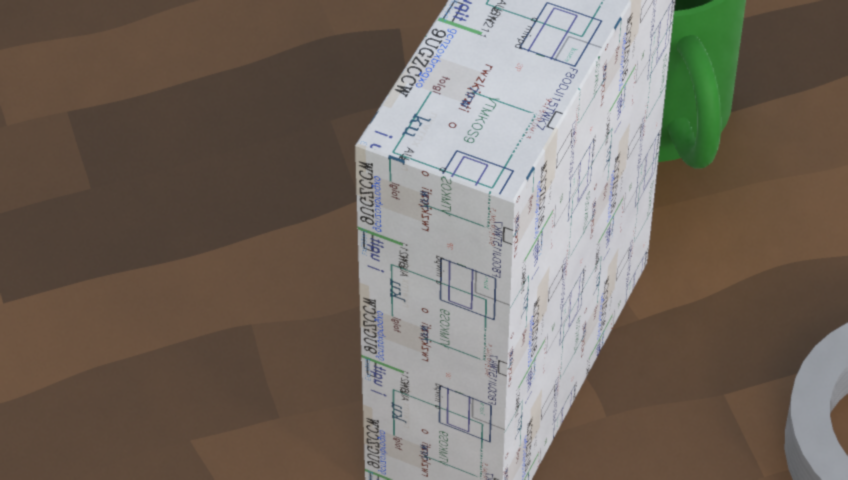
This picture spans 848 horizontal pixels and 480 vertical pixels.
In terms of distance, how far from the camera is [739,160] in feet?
3.846

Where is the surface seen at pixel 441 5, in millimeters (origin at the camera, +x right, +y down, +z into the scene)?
(8, -108, 1231)

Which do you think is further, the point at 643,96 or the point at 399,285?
the point at 643,96

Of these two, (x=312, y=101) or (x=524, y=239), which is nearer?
(x=524, y=239)

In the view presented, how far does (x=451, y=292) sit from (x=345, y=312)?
0.604 ft

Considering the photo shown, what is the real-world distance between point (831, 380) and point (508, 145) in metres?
0.231

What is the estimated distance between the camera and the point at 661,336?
1.112 metres

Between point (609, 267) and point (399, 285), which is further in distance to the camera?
point (609, 267)

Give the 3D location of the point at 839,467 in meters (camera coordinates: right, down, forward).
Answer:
(0.162, 0.089, 1.042)

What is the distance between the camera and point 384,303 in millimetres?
965

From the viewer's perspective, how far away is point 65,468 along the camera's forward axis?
1071mm

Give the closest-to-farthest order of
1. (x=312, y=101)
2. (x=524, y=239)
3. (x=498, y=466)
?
(x=524, y=239), (x=498, y=466), (x=312, y=101)

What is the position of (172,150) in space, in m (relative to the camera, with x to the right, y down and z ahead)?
(-0.111, -0.039, 1.176)

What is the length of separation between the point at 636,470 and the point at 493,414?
0.106 m

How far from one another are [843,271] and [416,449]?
8.66 inches

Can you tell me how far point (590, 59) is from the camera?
0.927 metres

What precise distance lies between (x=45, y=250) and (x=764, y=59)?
0.335m

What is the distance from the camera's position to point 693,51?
110.2cm

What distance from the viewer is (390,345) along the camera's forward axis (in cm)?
98.3

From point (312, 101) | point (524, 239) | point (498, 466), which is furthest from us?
point (312, 101)

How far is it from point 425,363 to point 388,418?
0.156ft

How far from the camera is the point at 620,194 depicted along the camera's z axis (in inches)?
40.89

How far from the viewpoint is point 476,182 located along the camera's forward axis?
0.892 meters
